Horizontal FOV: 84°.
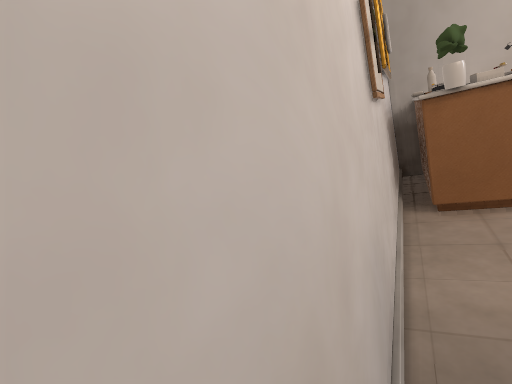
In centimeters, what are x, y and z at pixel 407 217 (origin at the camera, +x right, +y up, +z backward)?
(110.4, -18.6, -208.0)

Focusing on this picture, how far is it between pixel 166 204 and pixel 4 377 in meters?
0.082

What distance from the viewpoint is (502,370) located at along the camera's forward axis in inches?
32.88

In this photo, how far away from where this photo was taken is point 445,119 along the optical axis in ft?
6.102

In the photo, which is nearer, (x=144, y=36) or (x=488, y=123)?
(x=144, y=36)

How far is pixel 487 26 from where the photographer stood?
2.587 m

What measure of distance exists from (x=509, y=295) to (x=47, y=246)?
1.520m

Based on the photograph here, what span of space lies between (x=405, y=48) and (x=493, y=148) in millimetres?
1619

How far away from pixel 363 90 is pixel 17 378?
105.3cm

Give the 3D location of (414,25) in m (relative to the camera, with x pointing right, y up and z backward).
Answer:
(1.562, 1.641, -2.815)

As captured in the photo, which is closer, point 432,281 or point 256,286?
point 256,286

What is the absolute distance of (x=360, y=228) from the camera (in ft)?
2.056

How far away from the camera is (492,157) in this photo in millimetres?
1806

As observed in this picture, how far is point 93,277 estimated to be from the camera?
109 millimetres

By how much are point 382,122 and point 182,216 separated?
5.545 ft

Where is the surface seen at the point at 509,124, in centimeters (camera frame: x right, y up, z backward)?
(153.3, 40.8, -172.7)

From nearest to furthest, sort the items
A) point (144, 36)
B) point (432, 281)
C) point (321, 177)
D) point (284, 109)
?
point (144, 36) < point (284, 109) < point (321, 177) < point (432, 281)

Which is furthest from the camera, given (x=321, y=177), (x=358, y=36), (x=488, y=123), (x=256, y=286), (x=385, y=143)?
(x=488, y=123)

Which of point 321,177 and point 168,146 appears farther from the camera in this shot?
point 321,177

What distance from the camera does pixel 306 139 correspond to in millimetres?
357

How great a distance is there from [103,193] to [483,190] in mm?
2347

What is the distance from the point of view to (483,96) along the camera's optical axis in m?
1.745

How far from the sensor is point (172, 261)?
5.66 inches
